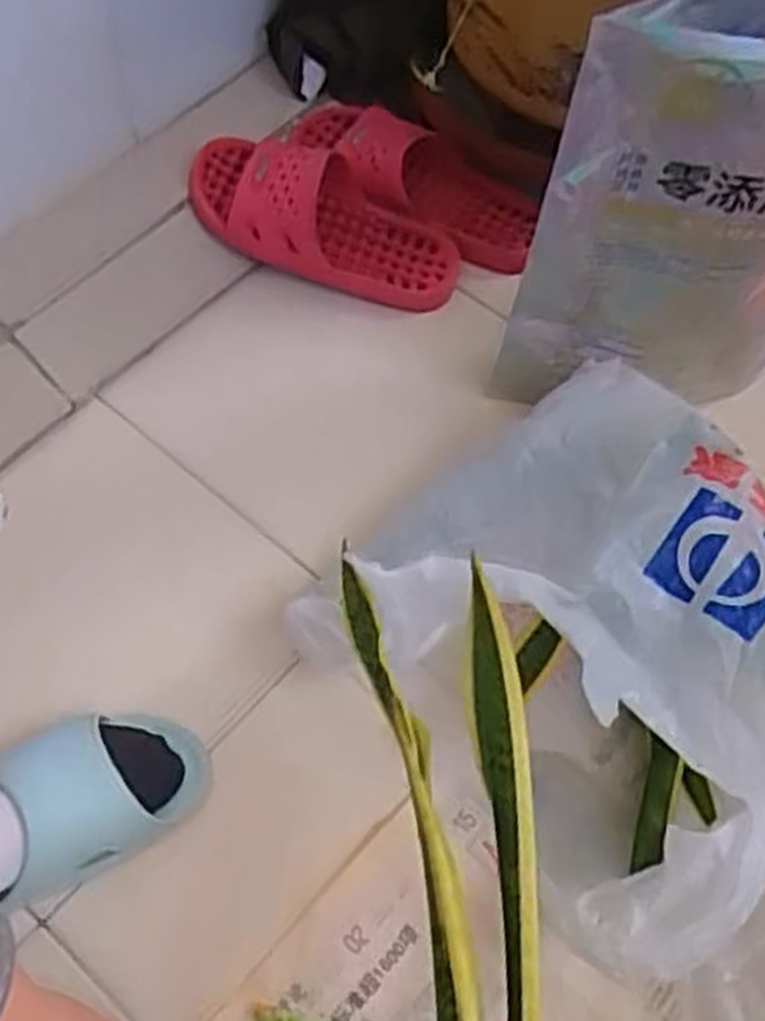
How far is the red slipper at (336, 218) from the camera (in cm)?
89.3
